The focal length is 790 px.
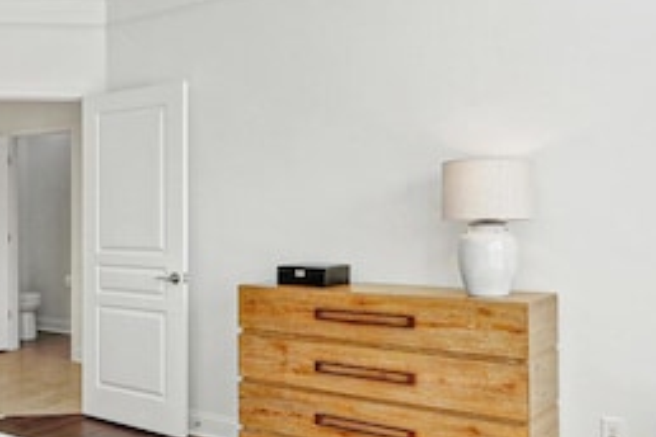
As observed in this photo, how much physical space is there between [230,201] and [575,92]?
1.76 meters

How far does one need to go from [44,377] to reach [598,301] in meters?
4.10

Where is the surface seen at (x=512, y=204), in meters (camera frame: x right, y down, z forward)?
(0.68, -0.04, 3.29)

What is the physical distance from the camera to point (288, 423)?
11.5ft

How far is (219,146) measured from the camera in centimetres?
434

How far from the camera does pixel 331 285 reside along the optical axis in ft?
12.0

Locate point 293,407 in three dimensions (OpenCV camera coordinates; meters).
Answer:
(-0.17, 0.84, 3.48)

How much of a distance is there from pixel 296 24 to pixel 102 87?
1.36m

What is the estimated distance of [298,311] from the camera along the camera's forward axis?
11.4 feet

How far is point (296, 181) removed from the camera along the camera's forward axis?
13.5 ft

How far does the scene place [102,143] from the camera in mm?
4577

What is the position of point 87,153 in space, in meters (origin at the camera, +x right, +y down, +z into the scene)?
(-1.46, -0.39, 4.62)

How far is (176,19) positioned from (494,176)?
2.13 metres

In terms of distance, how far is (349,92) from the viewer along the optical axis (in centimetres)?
397

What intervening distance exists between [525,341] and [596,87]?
3.60 feet

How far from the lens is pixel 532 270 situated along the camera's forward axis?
3.53m

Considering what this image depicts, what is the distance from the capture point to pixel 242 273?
4.25 m

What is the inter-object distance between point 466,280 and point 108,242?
2.22 meters

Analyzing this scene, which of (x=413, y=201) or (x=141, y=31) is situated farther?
(x=141, y=31)
